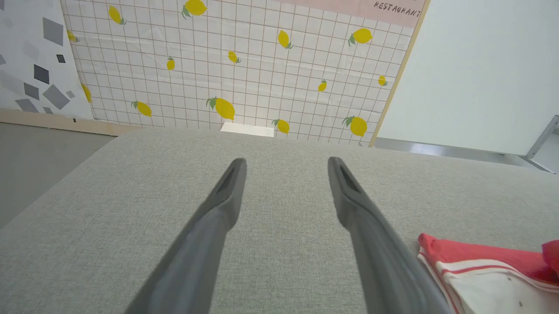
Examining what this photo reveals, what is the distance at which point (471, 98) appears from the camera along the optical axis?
41.75 inches

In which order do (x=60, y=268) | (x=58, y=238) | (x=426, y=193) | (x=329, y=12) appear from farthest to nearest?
(x=329, y=12) → (x=426, y=193) → (x=58, y=238) → (x=60, y=268)

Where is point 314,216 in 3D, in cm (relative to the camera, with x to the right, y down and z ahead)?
(4.3, 8.0, 25.3)

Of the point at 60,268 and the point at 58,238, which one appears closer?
the point at 60,268

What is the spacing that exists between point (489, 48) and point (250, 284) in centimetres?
139.4

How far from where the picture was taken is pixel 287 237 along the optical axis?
0.22m

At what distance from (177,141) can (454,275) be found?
16.18 inches

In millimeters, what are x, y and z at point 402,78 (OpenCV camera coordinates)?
(597, -344, 1004)

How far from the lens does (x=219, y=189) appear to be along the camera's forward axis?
0.09 meters

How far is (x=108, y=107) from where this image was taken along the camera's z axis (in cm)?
89.4

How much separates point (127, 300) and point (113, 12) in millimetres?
922

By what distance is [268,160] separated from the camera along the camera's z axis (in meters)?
0.34

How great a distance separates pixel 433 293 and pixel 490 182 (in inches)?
19.34

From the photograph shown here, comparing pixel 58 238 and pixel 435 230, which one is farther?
pixel 435 230

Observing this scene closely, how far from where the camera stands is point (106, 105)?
888 millimetres

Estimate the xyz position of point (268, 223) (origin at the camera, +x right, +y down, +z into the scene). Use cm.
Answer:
(-1.1, 8.3, 23.6)

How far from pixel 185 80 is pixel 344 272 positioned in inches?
33.93

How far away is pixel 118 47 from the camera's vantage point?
0.77 metres

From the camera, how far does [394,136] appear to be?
1.17 meters

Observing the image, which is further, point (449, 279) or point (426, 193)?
point (426, 193)

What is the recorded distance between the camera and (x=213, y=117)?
921 millimetres

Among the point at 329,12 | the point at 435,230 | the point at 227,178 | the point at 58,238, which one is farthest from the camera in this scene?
the point at 329,12

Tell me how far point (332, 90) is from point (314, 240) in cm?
74.5
